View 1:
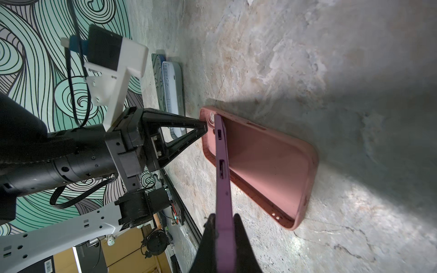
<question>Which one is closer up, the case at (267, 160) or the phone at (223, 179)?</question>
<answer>phone</answer>
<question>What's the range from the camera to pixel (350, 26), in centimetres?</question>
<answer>7.7</answer>
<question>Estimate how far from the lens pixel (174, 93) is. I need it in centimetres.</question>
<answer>29.6</answer>
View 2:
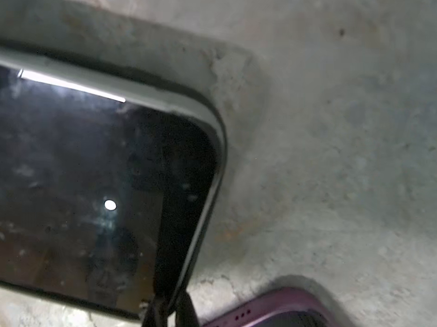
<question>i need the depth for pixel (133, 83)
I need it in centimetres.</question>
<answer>7.6</answer>
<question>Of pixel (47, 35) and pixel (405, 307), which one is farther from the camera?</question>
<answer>pixel (405, 307)</answer>
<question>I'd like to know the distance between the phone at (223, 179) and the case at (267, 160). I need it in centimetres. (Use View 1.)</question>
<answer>6.2</answer>
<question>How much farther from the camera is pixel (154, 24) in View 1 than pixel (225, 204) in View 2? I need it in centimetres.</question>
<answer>21.5</answer>
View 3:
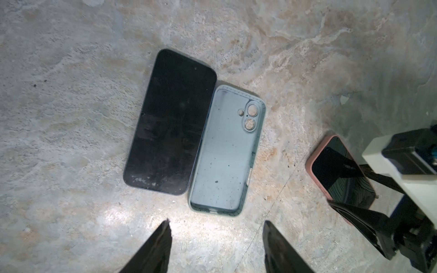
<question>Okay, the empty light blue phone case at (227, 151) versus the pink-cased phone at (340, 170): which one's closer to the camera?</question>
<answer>empty light blue phone case</answer>
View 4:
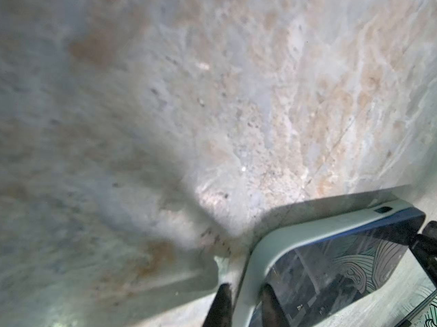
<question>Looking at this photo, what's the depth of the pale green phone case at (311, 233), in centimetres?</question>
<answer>9.9</answer>
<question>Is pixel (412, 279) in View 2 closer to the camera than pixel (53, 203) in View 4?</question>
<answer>Nope</answer>
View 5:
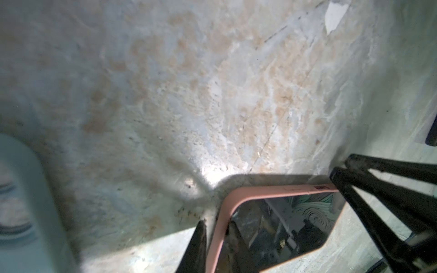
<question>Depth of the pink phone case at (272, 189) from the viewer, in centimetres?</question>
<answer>11.1</answer>
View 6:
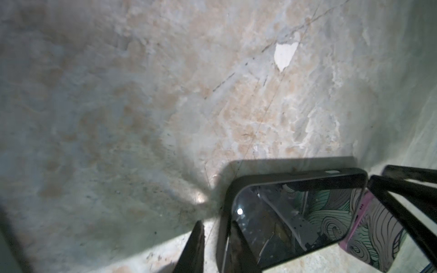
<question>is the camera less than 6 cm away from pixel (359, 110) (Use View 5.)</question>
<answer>Nope</answer>
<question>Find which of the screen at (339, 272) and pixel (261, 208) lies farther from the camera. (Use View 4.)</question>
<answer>screen at (339, 272)</answer>
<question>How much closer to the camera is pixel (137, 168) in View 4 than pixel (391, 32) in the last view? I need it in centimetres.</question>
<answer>7.0</answer>
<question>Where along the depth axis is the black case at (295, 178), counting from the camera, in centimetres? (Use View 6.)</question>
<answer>10.7</answer>
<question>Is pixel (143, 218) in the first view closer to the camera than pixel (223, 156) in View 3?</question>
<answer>Nope</answer>
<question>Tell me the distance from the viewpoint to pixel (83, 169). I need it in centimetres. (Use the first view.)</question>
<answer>15.9</answer>
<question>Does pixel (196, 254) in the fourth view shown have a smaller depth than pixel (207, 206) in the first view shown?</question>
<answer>Yep</answer>
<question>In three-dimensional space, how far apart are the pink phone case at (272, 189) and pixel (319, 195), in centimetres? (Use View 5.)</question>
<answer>5.3</answer>
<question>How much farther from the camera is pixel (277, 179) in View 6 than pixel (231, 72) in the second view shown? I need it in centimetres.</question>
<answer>2.4</answer>
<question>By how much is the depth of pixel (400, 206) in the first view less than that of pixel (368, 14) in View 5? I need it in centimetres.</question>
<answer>2.7</answer>
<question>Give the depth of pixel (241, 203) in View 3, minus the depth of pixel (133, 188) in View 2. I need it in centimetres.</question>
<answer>12.1</answer>
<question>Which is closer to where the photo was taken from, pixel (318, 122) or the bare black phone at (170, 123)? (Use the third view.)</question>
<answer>bare black phone at (170, 123)</answer>
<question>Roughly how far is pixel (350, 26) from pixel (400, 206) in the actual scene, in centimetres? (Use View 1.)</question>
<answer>8.8</answer>
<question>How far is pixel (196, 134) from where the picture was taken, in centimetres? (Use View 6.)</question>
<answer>8.7</answer>
